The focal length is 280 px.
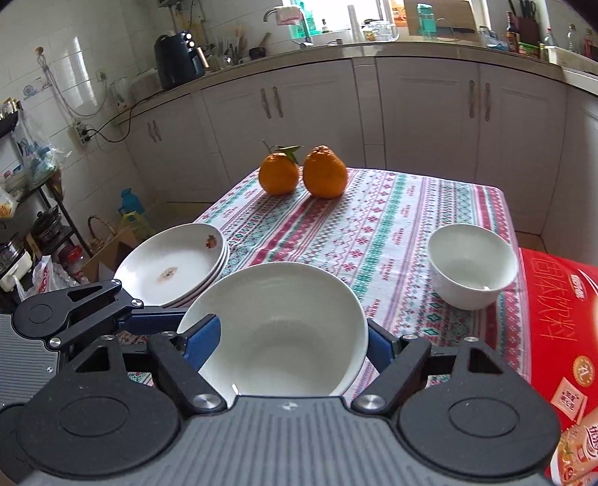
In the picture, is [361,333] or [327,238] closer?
[361,333]

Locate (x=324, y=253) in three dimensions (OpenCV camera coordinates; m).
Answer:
(0.048, -0.004, 0.380)

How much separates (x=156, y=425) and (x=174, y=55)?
1581 millimetres

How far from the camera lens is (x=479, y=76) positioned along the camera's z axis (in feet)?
2.061

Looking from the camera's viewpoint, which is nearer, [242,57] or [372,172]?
[372,172]

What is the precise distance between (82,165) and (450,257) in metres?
1.944

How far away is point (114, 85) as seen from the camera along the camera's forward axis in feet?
4.316

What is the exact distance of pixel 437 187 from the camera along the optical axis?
17.90 inches

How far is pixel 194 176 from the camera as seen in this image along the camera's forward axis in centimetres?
156.1

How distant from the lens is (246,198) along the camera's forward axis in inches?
21.78

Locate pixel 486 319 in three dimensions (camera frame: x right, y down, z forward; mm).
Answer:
(213, 68, 242)

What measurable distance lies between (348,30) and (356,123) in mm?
652

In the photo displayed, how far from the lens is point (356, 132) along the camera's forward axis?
3.296 ft

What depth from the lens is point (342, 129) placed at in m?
1.024

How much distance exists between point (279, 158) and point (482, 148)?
2.712ft

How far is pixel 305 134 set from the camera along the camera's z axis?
111.0 cm

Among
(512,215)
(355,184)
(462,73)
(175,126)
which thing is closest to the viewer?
(355,184)

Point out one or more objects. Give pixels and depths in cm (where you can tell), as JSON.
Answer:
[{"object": "red carton", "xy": [561, 337]}, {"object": "small white bowl", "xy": [471, 265], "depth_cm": 28.6}, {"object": "larger white bowl", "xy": [284, 329], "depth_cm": 16.5}]
